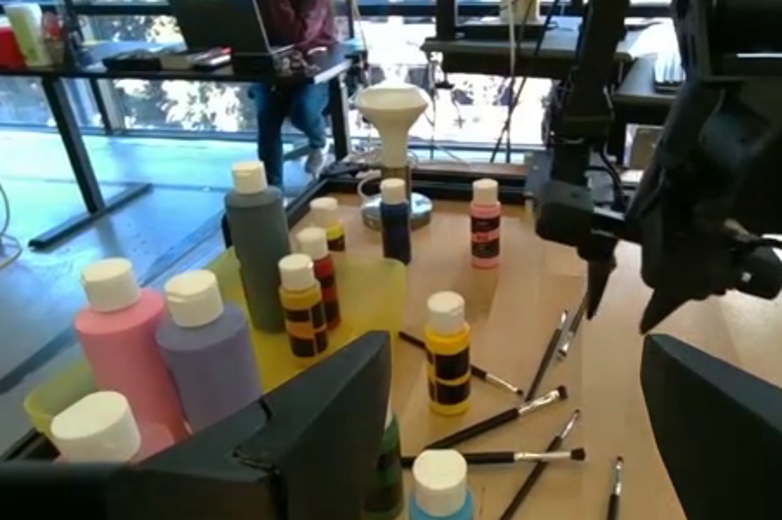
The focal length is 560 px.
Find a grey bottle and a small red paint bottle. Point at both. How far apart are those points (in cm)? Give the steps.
Grey bottle: at (255, 200), depth ≈ 48.4 cm
Small red paint bottle: at (312, 234), depth ≈ 50.8 cm
Offset across the image ≈ 5.2 cm
Depth offset = 50.8 − 48.4 = 2.4 cm
Straight-line distance = √(offset across the image² + depth offset²) = √(5.2² + 2.4²) = 5.7 cm
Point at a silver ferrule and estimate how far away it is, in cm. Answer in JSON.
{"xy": [552, 397], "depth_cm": 46.1}
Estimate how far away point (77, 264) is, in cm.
237.0
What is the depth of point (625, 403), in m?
0.462
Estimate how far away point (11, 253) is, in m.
2.435
